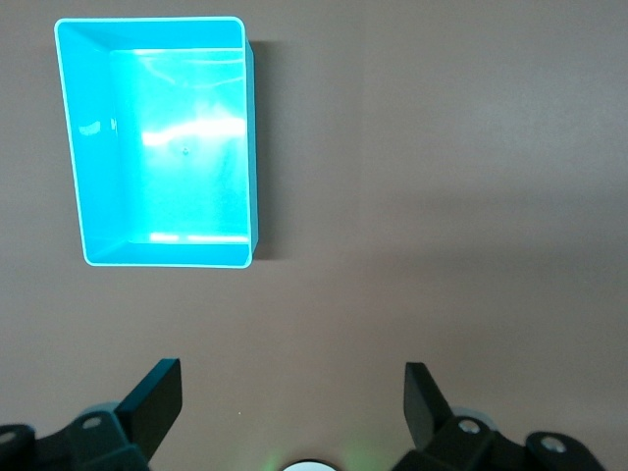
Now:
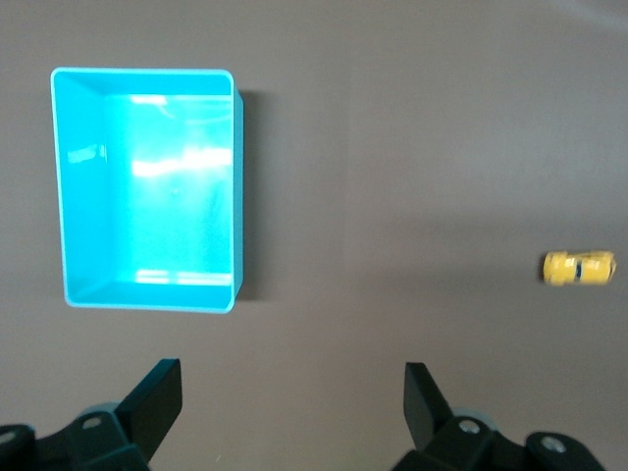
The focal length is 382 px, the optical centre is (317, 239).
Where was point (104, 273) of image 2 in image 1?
[120, 234]
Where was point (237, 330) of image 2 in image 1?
[254, 289]
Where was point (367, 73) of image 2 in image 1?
[382, 19]
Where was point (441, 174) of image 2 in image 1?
[459, 125]
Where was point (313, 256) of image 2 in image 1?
[328, 213]
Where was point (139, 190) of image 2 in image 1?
[151, 150]
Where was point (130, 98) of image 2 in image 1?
[138, 53]
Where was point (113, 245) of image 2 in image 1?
[127, 207]
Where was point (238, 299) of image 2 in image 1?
[256, 257]
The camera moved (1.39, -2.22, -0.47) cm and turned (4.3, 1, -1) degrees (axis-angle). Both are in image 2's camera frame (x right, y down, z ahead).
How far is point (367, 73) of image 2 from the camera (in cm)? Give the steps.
In image 1: (382, 19)
Lens distortion: small
Corrected for the turn = (382, 19) rotated by (-4.3, -1, 1) degrees = (376, 57)
Parallax in y = 57 - 73 = -16 px
Pixels from centre = 57 - 239 = -182 px
Depth = (focal length · move down - pixels from centre · move ahead) / parallax = (382 · (-2.22) - (-182) · (-0.47)) / (-16) = (-848.04 - 85.54) / (-16) = -933.58 / (-16) = 58.3 cm
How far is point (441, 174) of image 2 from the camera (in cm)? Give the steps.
In image 1: (459, 125)
Lens distortion: small
Corrected for the turn = (459, 125) rotated by (-4.3, -1, 1) degrees = (451, 159)
Parallax in y = 159 - 174 = -15 px
Pixels from centre = 159 - 239 = -80 px
Depth = (focal length · move down - pixels from centre · move ahead) / parallax = (382 · (-2.22) - (-80) · (-0.47)) / (-15) = (-848.04 - 37.6) / (-15) = -885.64 / (-15) = 59.0 cm
